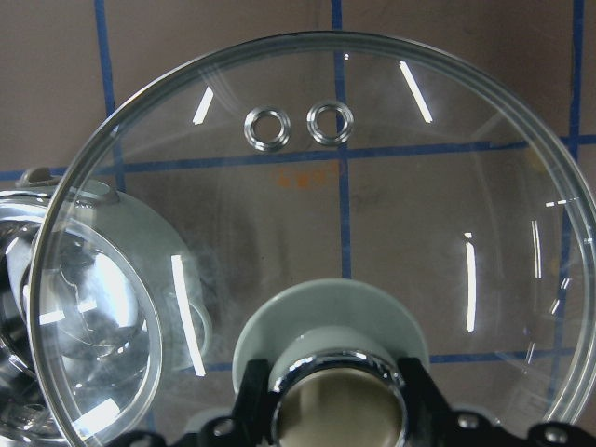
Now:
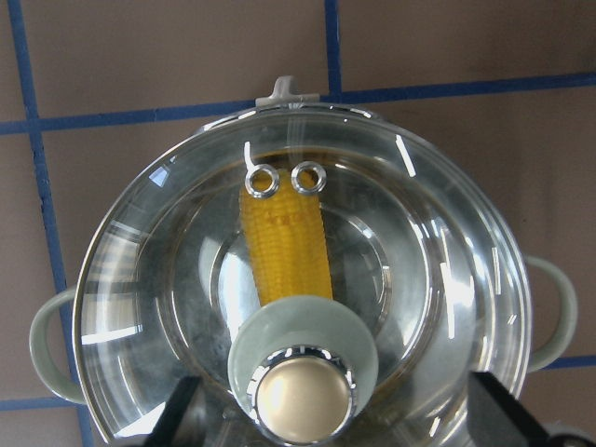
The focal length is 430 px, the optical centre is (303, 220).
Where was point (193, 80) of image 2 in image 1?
[18, 154]
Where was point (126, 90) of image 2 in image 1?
out of view
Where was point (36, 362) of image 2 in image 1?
out of view
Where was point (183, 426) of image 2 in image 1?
on the gripper
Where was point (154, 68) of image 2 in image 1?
out of view
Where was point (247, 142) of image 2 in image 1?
out of view
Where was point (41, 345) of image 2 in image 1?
out of view
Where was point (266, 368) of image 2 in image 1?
out of view
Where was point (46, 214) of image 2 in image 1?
out of view
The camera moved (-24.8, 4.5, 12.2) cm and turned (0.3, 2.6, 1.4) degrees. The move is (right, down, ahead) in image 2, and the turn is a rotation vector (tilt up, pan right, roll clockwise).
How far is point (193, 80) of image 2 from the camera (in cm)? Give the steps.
In image 1: (18, 154)
Lens distortion: small
With the camera's turn undone = (18, 154) rotated by (-0.3, -2.6, -1.4) degrees = (-12, 162)
Parallax in x = -12 - 193 = -205 px
Pixels from centre = -12 - 303 = -315 px
Depth = (focal length × move right - pixels from centre × move ahead) / parallax = (430 × (-24.8) - (-315) × 12.2) / (-205) = (-10664 - (-3843)) / (-205) = -6821 / (-205) = 33.3 cm
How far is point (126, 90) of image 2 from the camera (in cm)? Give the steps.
In image 1: out of view, so can't triangulate
Depth by eye ≈ 33.2 cm
